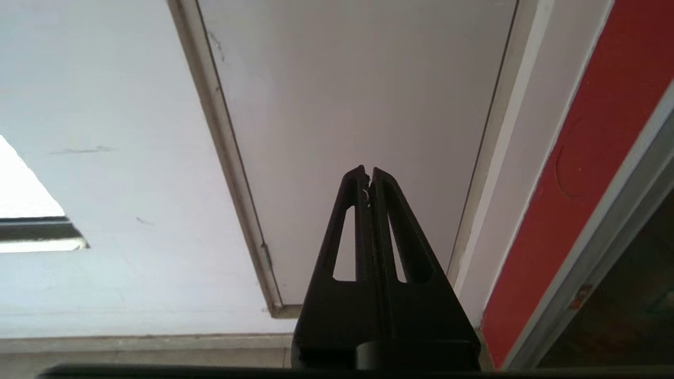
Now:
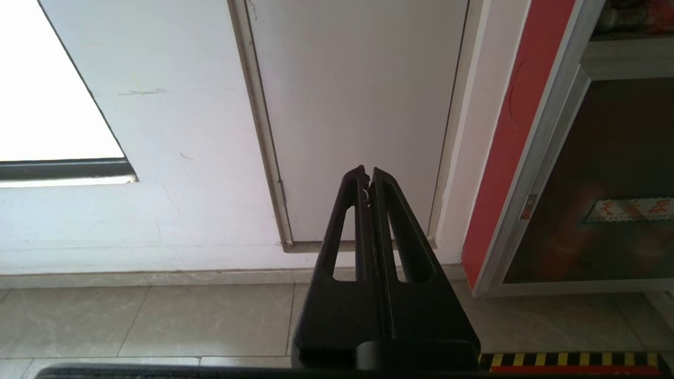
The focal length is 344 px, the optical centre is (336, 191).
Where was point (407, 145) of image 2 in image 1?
[420, 206]
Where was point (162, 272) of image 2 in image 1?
[130, 337]
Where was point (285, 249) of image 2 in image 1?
[273, 315]
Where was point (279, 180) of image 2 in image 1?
[263, 244]
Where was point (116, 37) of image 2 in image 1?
[36, 85]
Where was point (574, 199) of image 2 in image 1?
[640, 288]
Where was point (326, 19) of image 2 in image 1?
[316, 60]
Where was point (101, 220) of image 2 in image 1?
[51, 286]
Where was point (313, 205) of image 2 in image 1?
[305, 269]
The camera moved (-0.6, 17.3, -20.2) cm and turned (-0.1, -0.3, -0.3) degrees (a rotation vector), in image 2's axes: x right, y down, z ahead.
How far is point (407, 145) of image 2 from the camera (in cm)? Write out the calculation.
Same point in image 1: (420, 206)
Lens distortion: small
With the camera's turn undone = (420, 206) rotated by (0.1, 0.3, 0.3) degrees = (422, 206)
Shift in y = 206 − 145 = 61 px
Pixels from centre = 206 − 191 = 15 px
Depth = (focal length × move down − pixels from centre × move ahead) / shift = (344 × 17.3 − 15 × (-20.2)) / 61 = (5951.2 − (-303)) / 61 = 6254.2 / 61 = 102.5 cm
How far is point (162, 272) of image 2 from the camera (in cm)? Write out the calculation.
Same point in image 1: (130, 337)
Lens distortion: small
With the camera's turn undone = (130, 337) rotated by (0.1, 0.3, 0.3) degrees = (132, 335)
Shift in y = 335 − 272 = 63 px
Pixels from centre = 335 − 191 = 144 px
Depth = (focal length × move down − pixels from centre × move ahead) / shift = (344 × 17.3 − 144 × (-20.2)) / 63 = (5951.2 − (-2908.8)) / 63 = 8860 / 63 = 140.6 cm
